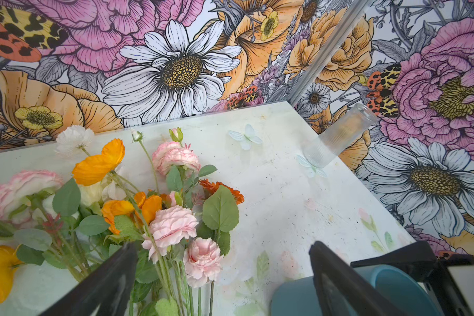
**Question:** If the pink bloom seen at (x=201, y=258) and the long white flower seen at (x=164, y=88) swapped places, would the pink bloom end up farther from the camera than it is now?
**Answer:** yes

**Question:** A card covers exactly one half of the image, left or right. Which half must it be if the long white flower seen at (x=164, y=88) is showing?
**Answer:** right

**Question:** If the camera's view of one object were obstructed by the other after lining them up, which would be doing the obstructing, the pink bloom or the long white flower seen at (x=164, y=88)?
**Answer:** the pink bloom

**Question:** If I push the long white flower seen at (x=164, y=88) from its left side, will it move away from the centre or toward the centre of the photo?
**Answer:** toward the centre

